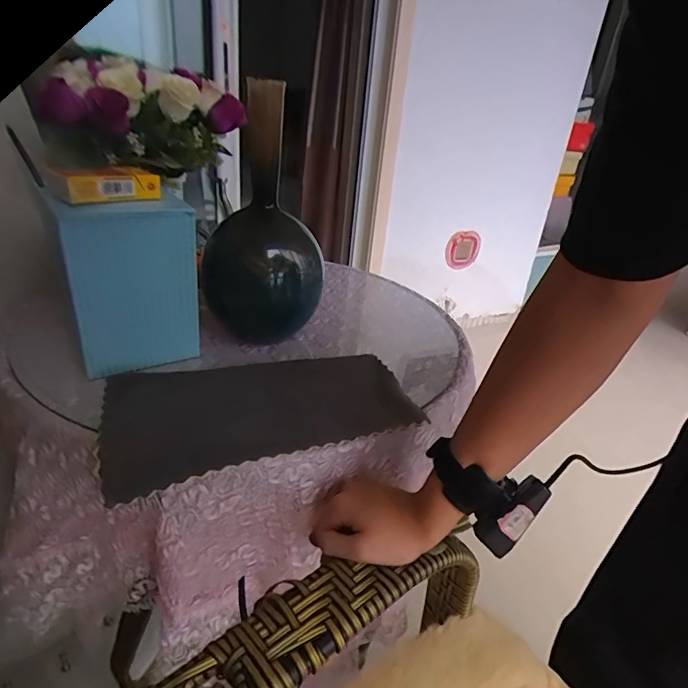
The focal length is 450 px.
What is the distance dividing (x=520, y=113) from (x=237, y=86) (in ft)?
3.653

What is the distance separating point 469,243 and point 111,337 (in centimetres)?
171.1

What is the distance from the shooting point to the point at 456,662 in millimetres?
464

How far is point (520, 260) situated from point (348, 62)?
117.4 cm

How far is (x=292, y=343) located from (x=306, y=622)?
1.107ft

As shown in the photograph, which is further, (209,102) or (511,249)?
(511,249)

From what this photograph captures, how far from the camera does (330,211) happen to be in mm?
1870

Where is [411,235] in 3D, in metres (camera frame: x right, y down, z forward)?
(0.271, -0.439, 1.811)

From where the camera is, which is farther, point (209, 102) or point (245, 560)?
point (209, 102)

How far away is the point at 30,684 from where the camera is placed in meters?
0.629

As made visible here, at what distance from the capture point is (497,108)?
171.0 cm

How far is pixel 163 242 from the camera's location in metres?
0.466

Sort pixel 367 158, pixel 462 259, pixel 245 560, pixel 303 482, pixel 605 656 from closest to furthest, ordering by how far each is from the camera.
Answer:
1. pixel 303 482
2. pixel 245 560
3. pixel 605 656
4. pixel 367 158
5. pixel 462 259

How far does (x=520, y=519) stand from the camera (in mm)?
360

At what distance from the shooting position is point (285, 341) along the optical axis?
591 millimetres

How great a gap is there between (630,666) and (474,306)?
1773 mm

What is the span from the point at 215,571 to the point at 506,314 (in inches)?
81.77

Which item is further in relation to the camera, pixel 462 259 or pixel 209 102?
pixel 462 259

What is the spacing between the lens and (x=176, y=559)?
1.311 ft

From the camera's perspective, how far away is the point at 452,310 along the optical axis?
6.887 feet

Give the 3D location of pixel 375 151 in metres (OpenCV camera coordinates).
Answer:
(0.112, -0.678, 1.581)

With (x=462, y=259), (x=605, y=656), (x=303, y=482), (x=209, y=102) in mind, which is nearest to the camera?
(x=303, y=482)

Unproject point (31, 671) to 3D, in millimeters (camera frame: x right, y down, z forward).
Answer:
(-433, 454, 622)
